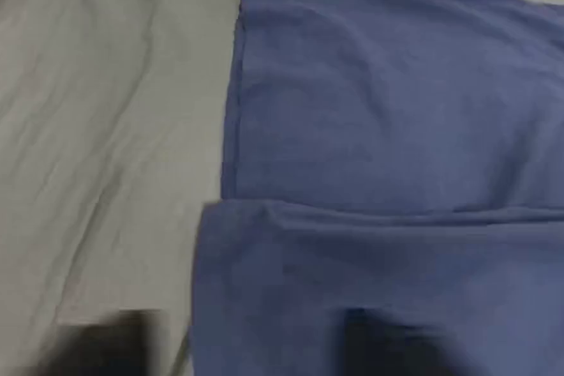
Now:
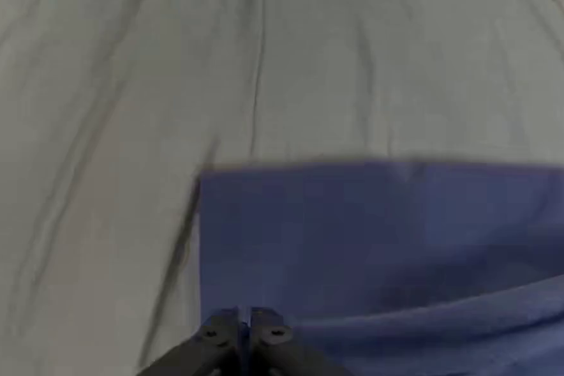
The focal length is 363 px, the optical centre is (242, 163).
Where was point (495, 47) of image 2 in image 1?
[557, 75]
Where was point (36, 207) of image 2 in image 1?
[29, 297]
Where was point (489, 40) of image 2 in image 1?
[550, 67]
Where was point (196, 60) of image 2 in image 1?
[204, 123]
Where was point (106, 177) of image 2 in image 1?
[99, 270]
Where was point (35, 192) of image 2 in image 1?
[28, 281]
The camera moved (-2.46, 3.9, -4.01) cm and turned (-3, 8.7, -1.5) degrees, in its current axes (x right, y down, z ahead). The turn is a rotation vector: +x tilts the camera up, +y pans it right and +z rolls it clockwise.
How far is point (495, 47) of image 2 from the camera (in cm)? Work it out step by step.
Same point in image 1: (557, 75)
Lens distortion: too large to triangulate
Depth by eye ≈ 32.1 cm
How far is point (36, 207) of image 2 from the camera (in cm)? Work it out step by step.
Same point in image 1: (29, 297)
Lens distortion: too large to triangulate
Depth by eye ≈ 20.3 cm
